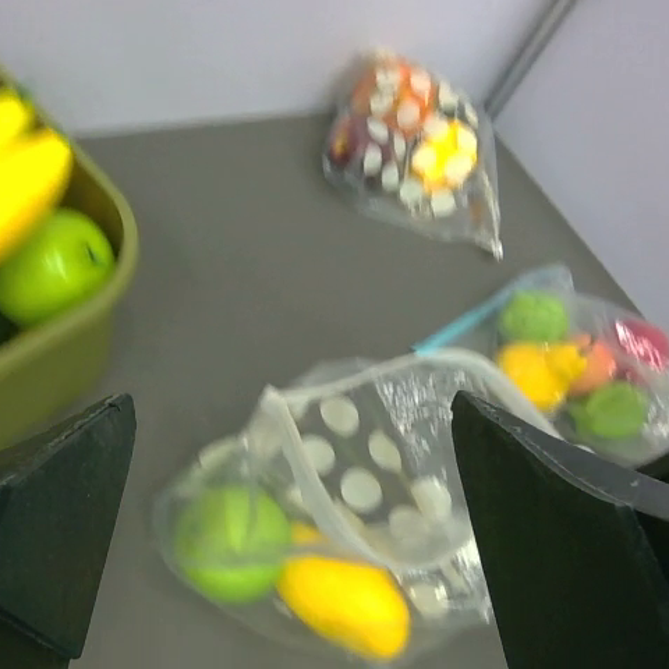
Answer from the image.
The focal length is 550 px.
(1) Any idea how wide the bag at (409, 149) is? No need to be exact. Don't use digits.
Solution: twenty-two centimetres
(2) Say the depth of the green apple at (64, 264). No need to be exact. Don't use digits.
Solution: thirty-three centimetres
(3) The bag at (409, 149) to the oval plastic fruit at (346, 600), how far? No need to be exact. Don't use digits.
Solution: fifty-two centimetres
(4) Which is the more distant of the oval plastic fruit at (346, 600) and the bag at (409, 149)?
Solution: the bag
